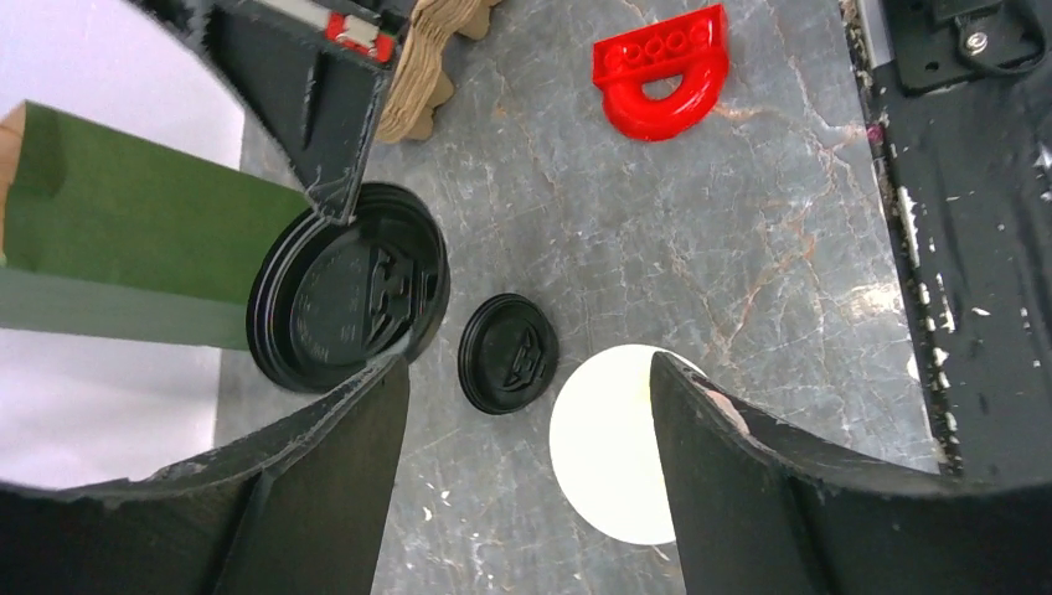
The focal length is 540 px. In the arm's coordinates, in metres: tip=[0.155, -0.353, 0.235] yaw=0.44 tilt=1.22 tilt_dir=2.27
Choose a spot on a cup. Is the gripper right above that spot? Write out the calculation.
Cup: pixel (607, 464)
Spot straight below the gripper: (739, 403)
Error right in the image ~ -0.035 m
Error up in the image ~ -0.032 m
Image right, in the arm's axes = (cos(yaw), sin(yaw)) = (cos(0.44), sin(0.44)) = (0.905, 0.426)
Image up, in the arm's axes = (-sin(yaw), cos(yaw)) = (-0.426, 0.905)
Move = error right * image right + error up * image up = -0.035 * (0.905, 0.426) + (-0.032) * (-0.426, 0.905) = (-0.018, -0.044) m
New position = tip + move = (0.155, -0.353) + (-0.018, -0.044) = (0.137, -0.397) m
Length of the move = sqrt((-0.018)**2 + (-0.044)**2) = 0.048 m
Lined up (within 0.02 m)? 0.048 >= 0.02, so no
